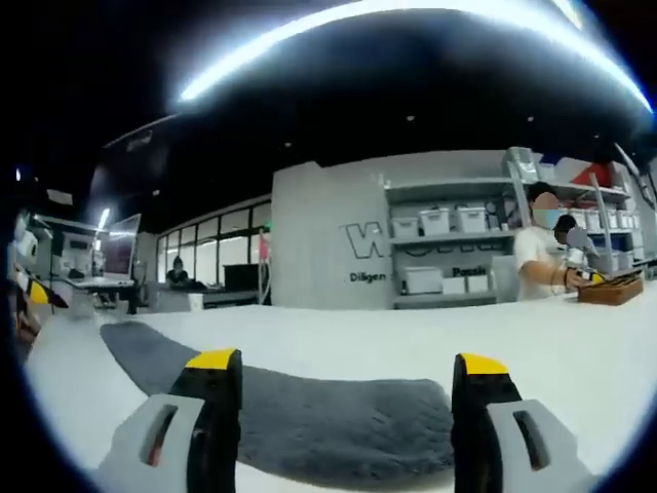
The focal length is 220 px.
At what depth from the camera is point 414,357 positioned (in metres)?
0.356

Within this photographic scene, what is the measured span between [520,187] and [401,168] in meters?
1.621

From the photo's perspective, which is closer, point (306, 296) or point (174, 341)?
point (174, 341)

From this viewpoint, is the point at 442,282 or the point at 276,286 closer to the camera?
the point at 442,282

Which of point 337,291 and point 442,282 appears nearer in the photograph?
point 442,282

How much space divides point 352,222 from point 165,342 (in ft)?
8.767

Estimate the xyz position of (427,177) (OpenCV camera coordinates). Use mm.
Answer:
(1173, -1054, 2617)

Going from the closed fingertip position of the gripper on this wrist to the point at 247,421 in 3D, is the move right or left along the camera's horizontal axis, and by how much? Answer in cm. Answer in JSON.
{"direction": "left", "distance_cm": 10.3}

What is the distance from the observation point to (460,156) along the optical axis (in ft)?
8.170

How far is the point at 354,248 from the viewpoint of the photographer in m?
2.825

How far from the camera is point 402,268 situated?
2587 mm

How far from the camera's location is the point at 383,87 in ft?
5.476

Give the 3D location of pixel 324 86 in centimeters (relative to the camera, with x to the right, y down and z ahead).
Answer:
(-14.8, -165.9, 165.8)

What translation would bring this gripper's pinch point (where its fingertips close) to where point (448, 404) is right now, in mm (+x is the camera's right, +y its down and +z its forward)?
(102, 101, 41)

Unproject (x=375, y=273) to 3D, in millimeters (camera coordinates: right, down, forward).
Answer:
(442, 225, 2701)

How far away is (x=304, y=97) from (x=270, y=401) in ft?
7.925

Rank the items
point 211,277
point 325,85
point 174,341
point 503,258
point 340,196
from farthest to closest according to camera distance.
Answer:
point 211,277, point 340,196, point 325,85, point 503,258, point 174,341

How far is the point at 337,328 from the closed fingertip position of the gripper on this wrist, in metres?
0.554

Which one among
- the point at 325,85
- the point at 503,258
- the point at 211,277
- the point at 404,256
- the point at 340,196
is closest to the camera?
the point at 503,258

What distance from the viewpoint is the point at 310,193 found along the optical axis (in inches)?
119.11

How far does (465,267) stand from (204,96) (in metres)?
3.531

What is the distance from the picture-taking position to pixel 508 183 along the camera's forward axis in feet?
5.607

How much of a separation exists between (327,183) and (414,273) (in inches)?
71.03

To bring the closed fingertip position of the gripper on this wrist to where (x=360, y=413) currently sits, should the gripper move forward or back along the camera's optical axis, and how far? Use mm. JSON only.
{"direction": "forward", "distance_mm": 56}

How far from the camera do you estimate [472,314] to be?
0.674m

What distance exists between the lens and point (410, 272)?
7.143 feet

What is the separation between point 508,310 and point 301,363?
2.472ft
